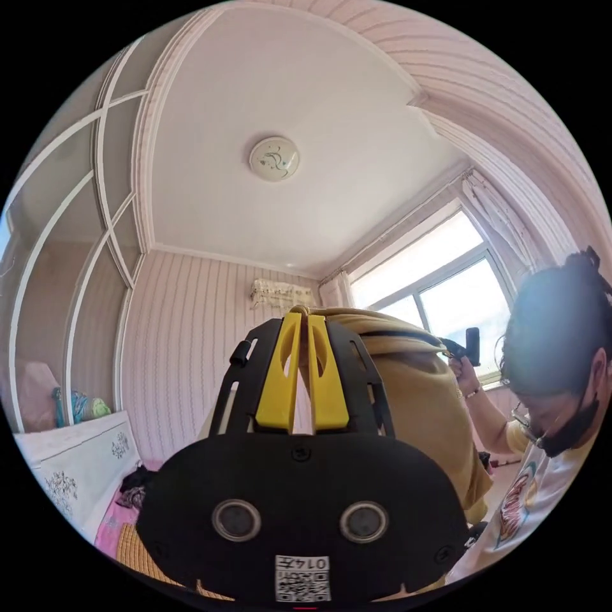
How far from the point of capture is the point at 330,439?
50 millimetres

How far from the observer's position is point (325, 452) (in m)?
0.046

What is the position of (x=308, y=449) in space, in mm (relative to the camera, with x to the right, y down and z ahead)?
(0, 43, 47)

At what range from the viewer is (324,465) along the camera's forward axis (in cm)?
4.2

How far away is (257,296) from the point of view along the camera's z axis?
2.189 meters

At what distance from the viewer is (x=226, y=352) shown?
1878mm

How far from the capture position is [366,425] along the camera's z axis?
58mm

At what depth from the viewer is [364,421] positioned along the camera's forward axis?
59 millimetres

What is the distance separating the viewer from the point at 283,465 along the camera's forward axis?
0.042 m

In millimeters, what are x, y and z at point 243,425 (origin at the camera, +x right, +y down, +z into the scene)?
(-24, 42, 56)

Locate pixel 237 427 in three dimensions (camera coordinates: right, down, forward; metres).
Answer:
(-0.026, 0.043, 0.055)

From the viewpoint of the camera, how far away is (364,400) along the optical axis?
0.067 meters
